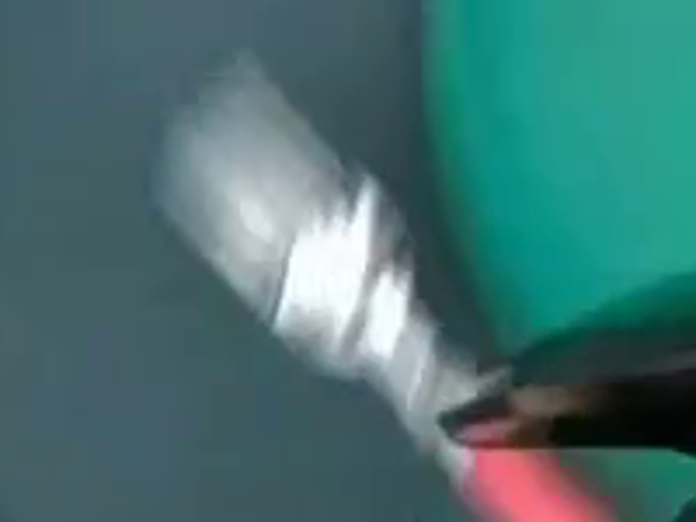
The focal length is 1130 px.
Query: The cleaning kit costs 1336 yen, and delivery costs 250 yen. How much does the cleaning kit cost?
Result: 1336 yen
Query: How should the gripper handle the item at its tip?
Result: Hold it firmly by its narrow end and move it slowly so it doesn't twist or slip.
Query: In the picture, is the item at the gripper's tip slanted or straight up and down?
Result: Slanted
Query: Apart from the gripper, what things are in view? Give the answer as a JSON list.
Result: ["silver and white brush-like object with a red end", "green object with a curved edge", "dark grey surface"]
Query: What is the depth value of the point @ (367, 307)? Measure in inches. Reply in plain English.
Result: Maybe 11.3 inches.
